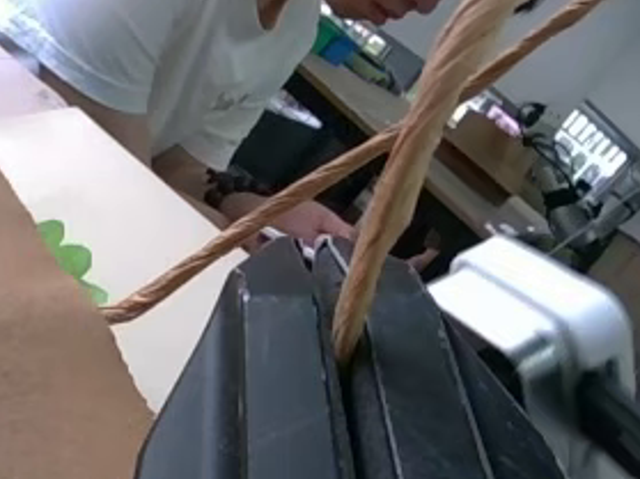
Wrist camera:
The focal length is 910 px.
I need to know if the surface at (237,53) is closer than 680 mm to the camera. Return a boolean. False
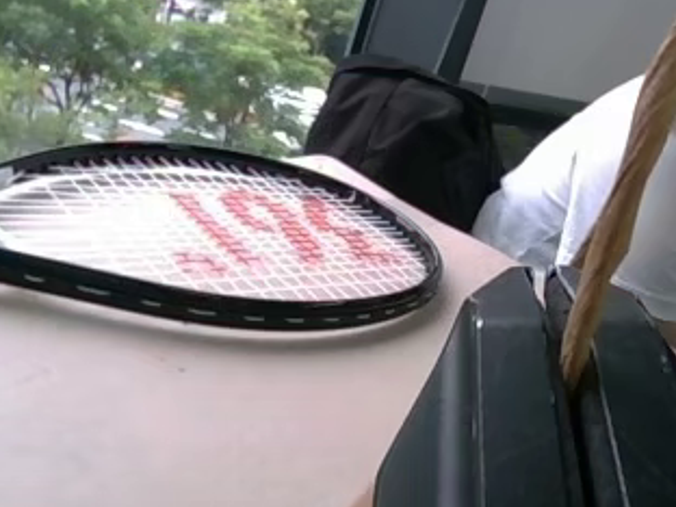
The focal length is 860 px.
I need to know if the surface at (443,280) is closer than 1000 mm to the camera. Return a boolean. True
